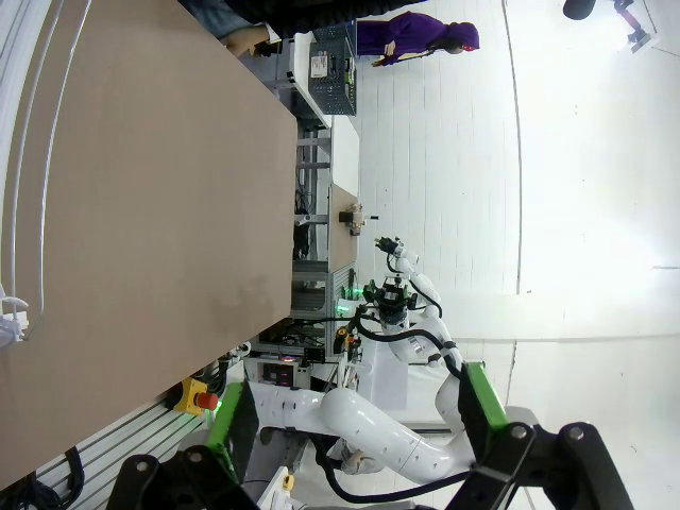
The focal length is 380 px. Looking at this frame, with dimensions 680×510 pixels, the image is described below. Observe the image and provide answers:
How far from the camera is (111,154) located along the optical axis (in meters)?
0.384

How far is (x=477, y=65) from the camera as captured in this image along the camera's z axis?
163.17 inches

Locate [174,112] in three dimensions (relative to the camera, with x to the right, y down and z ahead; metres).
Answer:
(-0.260, -0.245, 0.502)

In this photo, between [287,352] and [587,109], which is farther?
[587,109]

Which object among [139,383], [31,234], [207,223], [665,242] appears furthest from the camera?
[665,242]

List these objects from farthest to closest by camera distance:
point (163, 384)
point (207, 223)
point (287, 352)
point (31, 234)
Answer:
point (287, 352), point (207, 223), point (163, 384), point (31, 234)

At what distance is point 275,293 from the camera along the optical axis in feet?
3.357

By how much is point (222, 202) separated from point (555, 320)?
4194 mm

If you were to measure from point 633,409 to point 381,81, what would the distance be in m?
5.174

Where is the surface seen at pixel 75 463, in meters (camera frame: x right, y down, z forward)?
(-0.428, 0.297, 0.444)

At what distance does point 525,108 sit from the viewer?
402.1 cm

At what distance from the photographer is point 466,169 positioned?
420.1cm

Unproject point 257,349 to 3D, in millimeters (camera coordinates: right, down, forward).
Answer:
(-723, 593, 2977)

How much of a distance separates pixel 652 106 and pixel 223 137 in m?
5.350

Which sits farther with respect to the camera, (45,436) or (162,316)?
(162,316)

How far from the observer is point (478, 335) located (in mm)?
4172

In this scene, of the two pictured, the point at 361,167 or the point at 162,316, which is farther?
the point at 361,167

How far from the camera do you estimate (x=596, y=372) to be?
3.744 metres

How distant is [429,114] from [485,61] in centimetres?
107.6

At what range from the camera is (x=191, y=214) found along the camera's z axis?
0.584 meters

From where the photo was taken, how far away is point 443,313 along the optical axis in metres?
4.286

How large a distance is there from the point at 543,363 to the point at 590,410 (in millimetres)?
894

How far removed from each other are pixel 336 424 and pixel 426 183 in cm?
385.7
